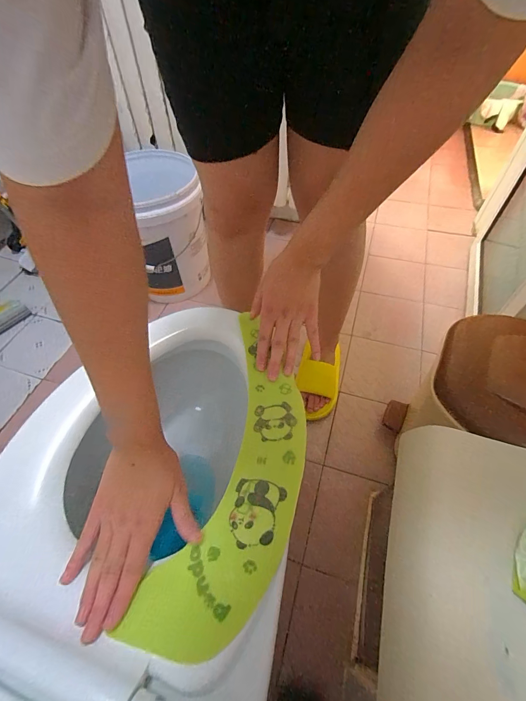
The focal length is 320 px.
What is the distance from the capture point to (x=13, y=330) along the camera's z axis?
1016mm

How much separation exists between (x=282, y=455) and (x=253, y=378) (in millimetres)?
114

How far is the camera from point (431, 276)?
114.0cm

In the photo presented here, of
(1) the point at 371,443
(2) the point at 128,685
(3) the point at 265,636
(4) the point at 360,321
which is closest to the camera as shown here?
(2) the point at 128,685

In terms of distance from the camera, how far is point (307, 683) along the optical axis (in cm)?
53.9

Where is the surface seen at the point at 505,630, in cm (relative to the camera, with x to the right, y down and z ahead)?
(23.1, 26.6, 30.1)

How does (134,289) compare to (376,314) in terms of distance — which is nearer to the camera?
(134,289)

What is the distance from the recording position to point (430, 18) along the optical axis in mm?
243

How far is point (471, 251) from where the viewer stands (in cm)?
119.7

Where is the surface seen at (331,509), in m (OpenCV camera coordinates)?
(0.157, 0.363, 0.723)

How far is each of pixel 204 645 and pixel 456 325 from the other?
593 millimetres

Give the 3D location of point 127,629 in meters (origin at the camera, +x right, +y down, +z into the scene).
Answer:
(-0.118, 0.242, 0.275)

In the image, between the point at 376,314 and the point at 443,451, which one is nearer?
the point at 443,451

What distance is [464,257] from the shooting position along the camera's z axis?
46.81 inches

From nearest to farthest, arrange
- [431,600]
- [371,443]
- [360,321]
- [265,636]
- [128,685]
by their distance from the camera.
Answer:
[128,685] < [265,636] < [431,600] < [371,443] < [360,321]

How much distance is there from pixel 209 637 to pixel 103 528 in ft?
0.459

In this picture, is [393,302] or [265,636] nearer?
[265,636]

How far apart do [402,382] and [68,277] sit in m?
0.806

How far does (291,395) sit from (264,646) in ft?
0.799

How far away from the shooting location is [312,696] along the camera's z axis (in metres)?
0.526

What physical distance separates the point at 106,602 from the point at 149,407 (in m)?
0.173

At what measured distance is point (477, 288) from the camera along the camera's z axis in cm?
98.2

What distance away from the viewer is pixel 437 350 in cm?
93.1
